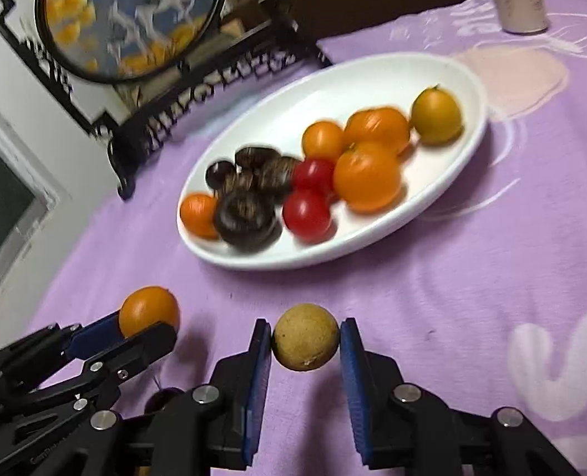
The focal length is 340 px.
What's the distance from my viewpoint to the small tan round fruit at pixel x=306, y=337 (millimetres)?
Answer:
roughly 120 millimetres
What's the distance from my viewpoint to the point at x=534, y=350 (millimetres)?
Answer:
roughly 109 millimetres
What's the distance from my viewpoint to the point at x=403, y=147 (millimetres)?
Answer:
roughly 209 millimetres
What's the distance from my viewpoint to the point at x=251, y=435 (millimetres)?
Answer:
roughly 70 millimetres
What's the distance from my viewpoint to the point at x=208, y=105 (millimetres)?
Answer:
roughly 525 millimetres
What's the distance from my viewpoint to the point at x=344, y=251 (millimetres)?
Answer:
roughly 170 millimetres
